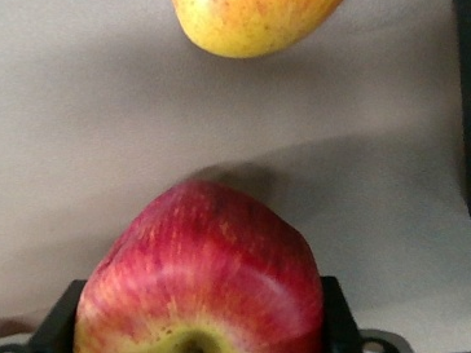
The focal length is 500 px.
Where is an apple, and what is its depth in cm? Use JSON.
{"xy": [199, 317], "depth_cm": 12.5}
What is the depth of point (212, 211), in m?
0.14
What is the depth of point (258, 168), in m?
0.18
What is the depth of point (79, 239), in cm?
19.1
